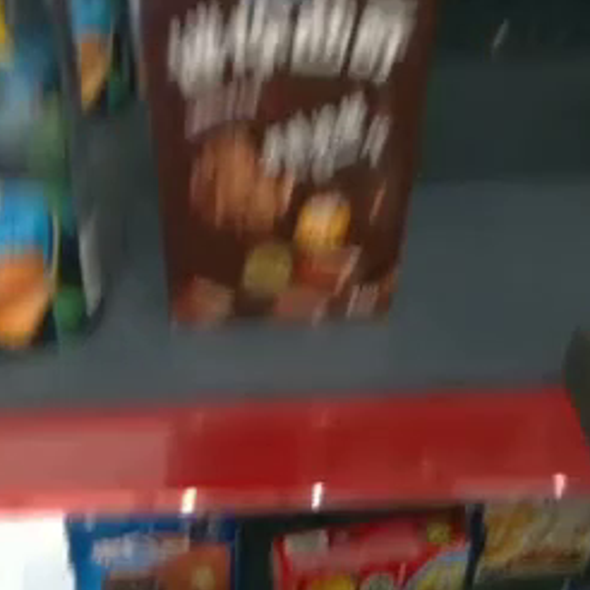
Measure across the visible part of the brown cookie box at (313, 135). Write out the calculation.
Actual span ≈ 8.7 cm
Edge pixels: (154, 135), (418, 135)
Apparent span = 418 − 154 = 264 px
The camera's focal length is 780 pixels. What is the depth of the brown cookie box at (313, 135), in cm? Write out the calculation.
Distance from the camera = focal length × actual span ÷ apparent span = 780 × 8.7 ÷ 264 = 25.7 cm
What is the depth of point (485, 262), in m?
0.341
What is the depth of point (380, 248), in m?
0.291
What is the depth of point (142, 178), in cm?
40.8
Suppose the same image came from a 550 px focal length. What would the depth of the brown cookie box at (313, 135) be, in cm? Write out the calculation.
Distance from the camera = focal length × actual span ÷ apparent span = 550 × 8.7 ÷ 264 = 18.1 cm
